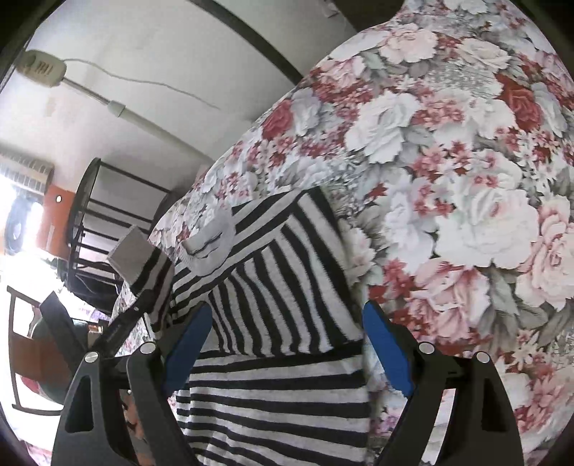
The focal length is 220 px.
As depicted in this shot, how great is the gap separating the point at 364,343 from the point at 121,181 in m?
1.037

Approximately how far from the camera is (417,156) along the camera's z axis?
0.171 meters

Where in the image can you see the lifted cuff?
(131, 256)

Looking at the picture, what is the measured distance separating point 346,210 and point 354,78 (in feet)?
0.603

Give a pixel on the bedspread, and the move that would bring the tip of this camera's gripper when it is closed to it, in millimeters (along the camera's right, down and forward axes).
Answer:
(448, 179), offset (138, -92, 19)

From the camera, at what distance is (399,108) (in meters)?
0.186

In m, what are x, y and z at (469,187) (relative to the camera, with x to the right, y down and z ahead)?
(0.152, -0.047, 0.134)

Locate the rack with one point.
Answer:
(108, 215)

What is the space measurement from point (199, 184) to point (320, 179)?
12.24 inches

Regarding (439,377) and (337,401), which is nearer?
(439,377)

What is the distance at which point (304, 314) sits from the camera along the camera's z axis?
0.704 feet

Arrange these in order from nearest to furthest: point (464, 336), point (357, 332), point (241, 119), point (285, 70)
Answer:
point (464, 336), point (357, 332), point (285, 70), point (241, 119)

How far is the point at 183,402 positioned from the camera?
0.319m

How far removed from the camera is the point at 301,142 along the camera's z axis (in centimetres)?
26.8

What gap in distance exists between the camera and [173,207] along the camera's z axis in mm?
520

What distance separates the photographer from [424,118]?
0.167 meters

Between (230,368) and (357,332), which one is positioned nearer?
(357,332)

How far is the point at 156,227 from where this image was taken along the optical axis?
1.724 feet

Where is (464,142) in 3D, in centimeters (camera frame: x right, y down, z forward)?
(16.3, -9.4, 13.9)

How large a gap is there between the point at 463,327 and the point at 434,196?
4.34 inches
